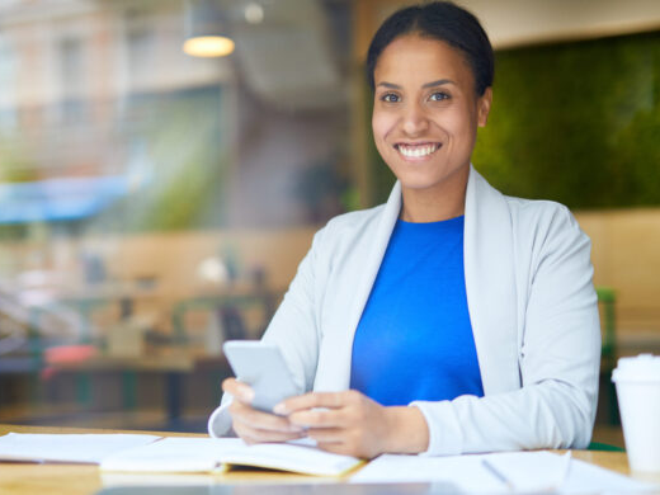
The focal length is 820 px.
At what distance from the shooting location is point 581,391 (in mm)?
1094

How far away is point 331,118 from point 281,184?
834mm

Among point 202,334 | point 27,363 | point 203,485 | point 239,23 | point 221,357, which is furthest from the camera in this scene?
point 239,23

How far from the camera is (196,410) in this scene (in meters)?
5.23

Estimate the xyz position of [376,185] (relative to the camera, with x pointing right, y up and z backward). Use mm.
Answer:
(421, 562, -7488)

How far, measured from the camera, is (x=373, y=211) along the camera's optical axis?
1497 millimetres

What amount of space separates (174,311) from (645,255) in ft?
13.6

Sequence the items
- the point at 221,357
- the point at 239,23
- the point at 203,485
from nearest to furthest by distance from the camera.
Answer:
the point at 203,485
the point at 221,357
the point at 239,23

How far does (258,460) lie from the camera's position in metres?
0.90

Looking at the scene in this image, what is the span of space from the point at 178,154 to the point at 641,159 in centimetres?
445

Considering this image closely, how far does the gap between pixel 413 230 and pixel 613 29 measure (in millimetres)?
6222

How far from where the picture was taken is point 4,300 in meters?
7.93

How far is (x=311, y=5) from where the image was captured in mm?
7691

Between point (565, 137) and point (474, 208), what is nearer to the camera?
point (474, 208)

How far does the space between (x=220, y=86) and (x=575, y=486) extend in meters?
7.85

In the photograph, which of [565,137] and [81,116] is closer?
[565,137]

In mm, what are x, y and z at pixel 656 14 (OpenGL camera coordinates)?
(2698, 1925, -6887)

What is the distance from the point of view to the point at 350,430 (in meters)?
0.94

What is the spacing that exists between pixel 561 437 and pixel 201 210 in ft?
24.6

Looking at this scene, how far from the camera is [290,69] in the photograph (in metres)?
7.89

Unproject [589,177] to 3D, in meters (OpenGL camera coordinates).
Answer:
(2.22, 0.60, -7.10)

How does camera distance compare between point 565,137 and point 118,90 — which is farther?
point 118,90

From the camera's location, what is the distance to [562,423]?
1.05 metres
